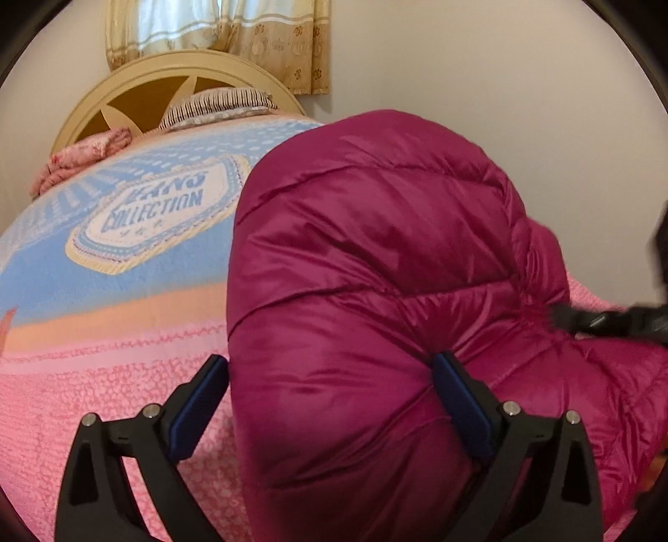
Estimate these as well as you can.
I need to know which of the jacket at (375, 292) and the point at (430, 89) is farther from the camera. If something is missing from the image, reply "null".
The more distant is the point at (430, 89).
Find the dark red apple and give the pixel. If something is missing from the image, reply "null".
null
